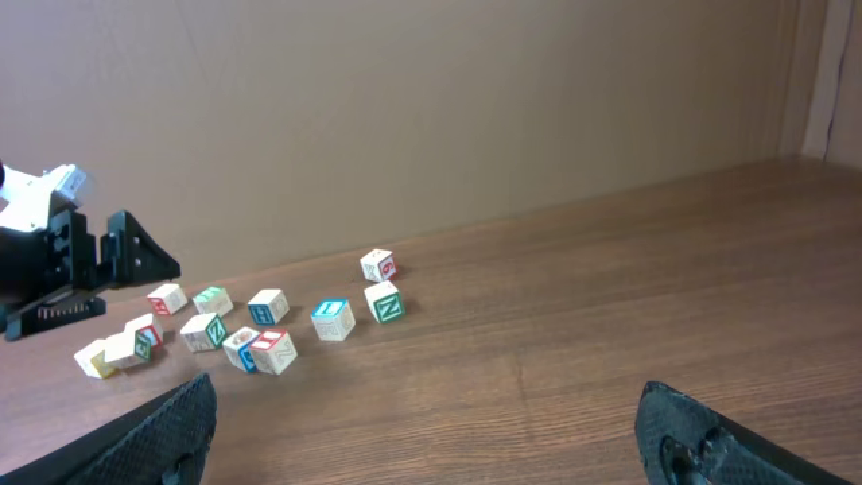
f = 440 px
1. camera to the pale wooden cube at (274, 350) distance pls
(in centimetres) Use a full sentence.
Along the camera's viewing axis, the pale wooden cube at (274, 350) is 41.1 cm out.
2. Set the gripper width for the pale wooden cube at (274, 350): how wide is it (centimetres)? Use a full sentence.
The pale wooden cube at (274, 350) is roughly 3.9 cm across.
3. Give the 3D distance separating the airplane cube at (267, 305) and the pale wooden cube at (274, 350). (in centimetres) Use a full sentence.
Between the airplane cube at (267, 305) and the pale wooden cube at (274, 350), the distance is 9.0 cm.
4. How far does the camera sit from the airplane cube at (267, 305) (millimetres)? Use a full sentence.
Looking through the camera, the airplane cube at (267, 305) is about 488 mm away.
